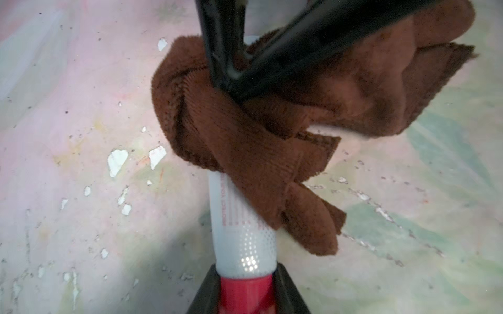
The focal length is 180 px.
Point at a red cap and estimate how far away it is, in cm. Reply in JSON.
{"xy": [247, 296], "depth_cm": 7.5}
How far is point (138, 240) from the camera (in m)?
0.115
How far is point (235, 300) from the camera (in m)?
0.075
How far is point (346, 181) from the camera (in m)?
0.098
